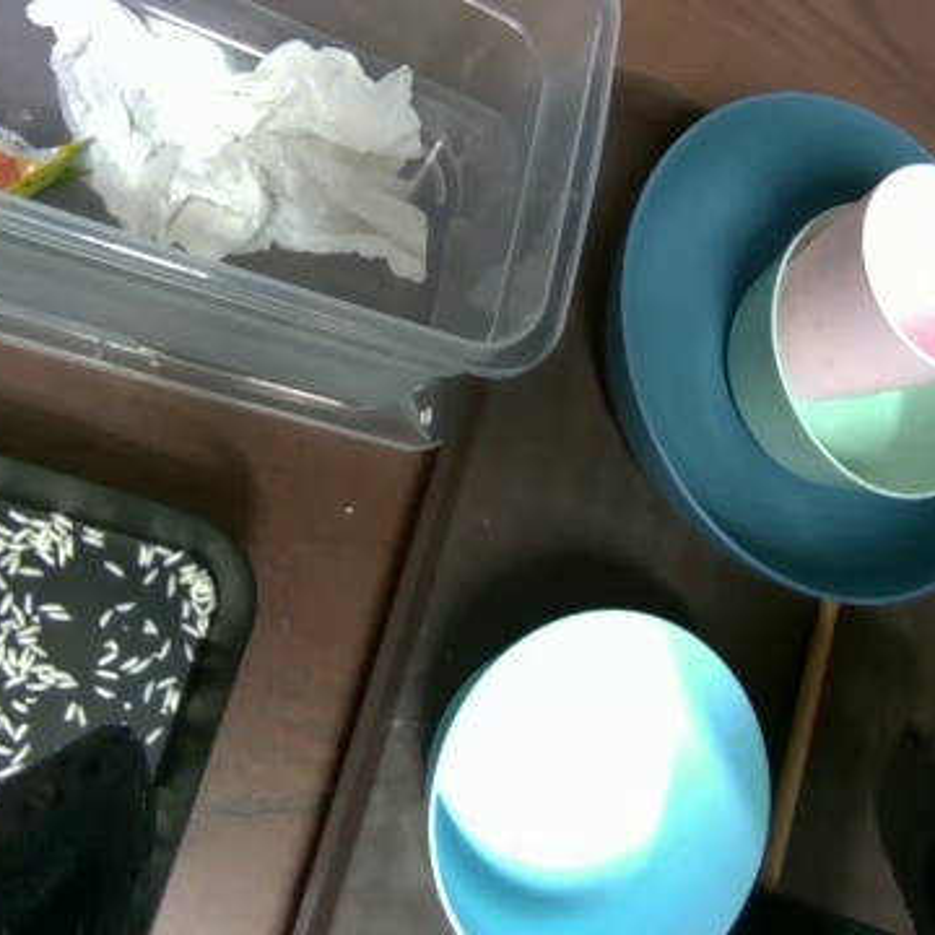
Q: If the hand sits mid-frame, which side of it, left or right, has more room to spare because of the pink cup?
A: left
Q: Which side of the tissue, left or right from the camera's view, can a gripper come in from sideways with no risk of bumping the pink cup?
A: left
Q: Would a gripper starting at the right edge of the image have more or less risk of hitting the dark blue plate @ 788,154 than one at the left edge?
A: more
